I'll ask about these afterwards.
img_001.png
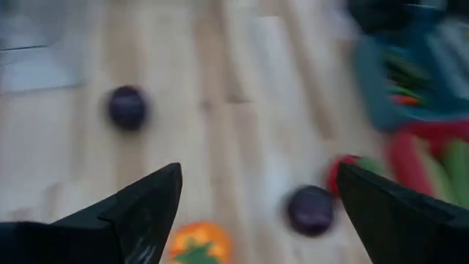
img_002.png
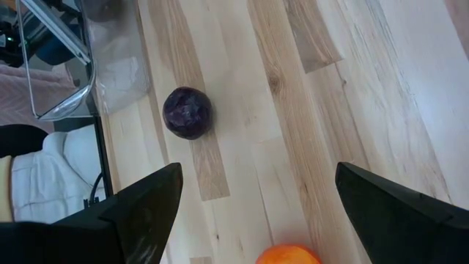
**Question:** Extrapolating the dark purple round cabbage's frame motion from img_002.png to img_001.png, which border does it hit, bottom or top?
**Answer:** Bottom.

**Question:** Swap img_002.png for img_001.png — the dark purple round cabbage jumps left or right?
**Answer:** Right.

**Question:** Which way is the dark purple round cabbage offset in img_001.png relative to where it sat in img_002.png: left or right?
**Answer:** Right.

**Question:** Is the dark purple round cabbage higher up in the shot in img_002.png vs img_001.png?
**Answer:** Yes.

